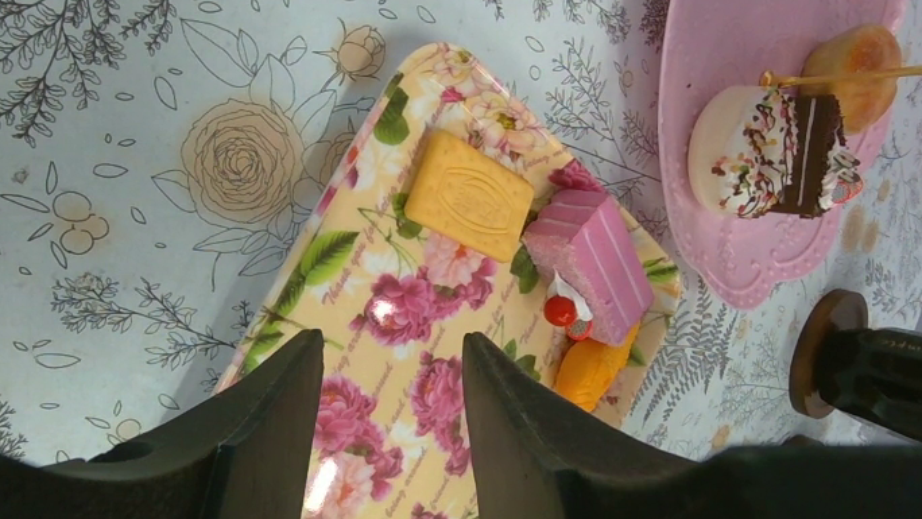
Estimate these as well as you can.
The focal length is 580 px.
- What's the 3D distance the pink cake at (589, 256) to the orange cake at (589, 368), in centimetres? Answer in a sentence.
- The segment joining the pink cake at (589, 256) and the orange cake at (589, 368) has a length of 6.3cm.
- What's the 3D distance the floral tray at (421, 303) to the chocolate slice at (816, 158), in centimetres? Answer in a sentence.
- The segment joining the floral tray at (421, 303) and the chocolate slice at (816, 158) has a length of 26.8cm.
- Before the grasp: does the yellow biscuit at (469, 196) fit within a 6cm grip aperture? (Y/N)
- Y
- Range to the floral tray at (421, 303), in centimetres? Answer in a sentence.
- Relative to the camera, the floral tray at (421, 303) sits at a depth of 23.0cm.
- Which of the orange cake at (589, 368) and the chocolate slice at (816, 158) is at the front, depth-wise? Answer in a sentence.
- In the comparison between the orange cake at (589, 368) and the chocolate slice at (816, 158), the closer to the camera is the orange cake.
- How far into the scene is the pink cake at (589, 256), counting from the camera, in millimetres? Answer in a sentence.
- The camera sees the pink cake at (589, 256) at a depth of 239mm.
